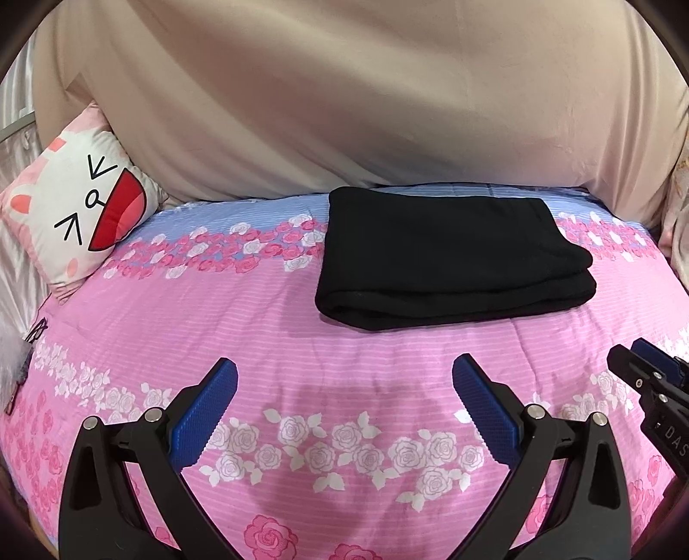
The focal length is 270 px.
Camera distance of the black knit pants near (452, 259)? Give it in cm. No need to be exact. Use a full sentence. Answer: Along the camera's viewing axis, the black knit pants near (452, 259) is 23 cm out.
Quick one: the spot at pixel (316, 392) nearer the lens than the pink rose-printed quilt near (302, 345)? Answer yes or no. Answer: Yes.
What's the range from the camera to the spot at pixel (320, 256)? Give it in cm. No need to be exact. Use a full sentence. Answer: The camera is separated from the spot at pixel (320, 256) by 32 cm.
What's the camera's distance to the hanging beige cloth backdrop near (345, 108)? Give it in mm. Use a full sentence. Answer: The hanging beige cloth backdrop near (345, 108) has a depth from the camera of 290 mm.
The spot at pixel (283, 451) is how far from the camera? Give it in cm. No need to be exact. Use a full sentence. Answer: The spot at pixel (283, 451) lies at roughly 16 cm from the camera.
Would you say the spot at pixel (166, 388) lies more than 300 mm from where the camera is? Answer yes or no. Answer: No.
